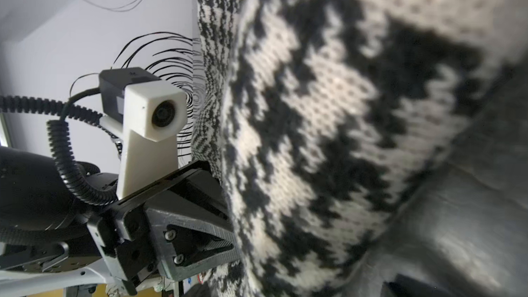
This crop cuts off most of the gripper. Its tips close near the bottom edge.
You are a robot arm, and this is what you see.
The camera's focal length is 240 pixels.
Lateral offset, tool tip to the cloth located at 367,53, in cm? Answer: right 1.4 cm
